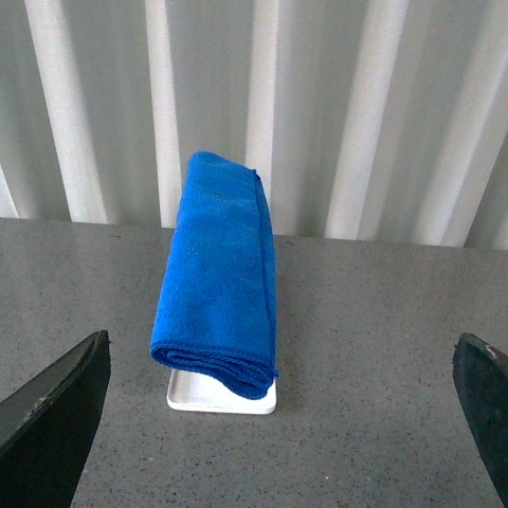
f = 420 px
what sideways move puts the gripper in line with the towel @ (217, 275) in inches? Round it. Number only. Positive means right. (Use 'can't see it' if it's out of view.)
-1
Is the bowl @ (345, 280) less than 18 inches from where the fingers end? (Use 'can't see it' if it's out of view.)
can't see it
